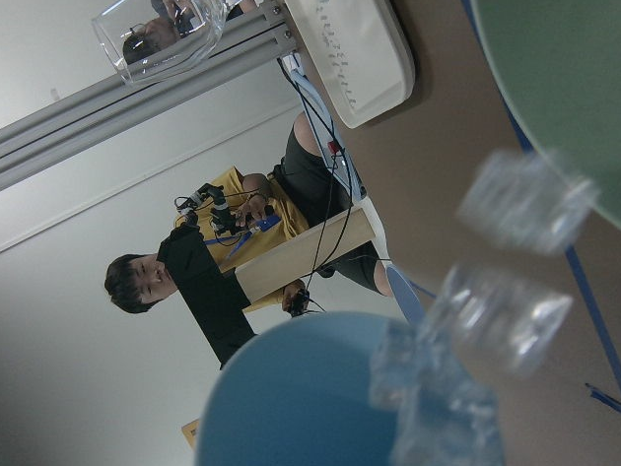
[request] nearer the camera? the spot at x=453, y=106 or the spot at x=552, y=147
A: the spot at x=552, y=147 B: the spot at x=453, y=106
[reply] A: the spot at x=552, y=147
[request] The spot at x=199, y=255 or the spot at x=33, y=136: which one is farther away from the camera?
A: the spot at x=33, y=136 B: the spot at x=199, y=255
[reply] B: the spot at x=199, y=255
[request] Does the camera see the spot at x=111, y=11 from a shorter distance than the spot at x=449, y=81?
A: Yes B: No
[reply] B: No
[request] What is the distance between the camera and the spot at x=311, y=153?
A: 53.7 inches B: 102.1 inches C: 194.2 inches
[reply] A: 53.7 inches
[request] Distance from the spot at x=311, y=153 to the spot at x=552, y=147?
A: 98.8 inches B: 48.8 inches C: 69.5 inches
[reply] B: 48.8 inches
